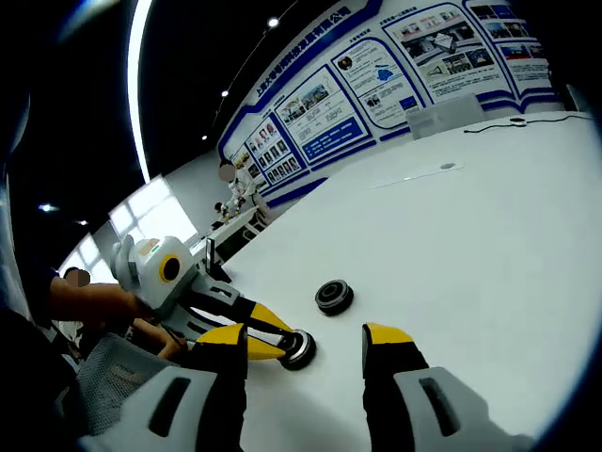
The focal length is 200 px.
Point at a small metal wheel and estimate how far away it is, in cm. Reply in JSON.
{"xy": [335, 296], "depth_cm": 20.9}
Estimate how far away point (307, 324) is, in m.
0.218
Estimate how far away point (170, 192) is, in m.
3.590
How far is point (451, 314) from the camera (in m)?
0.124
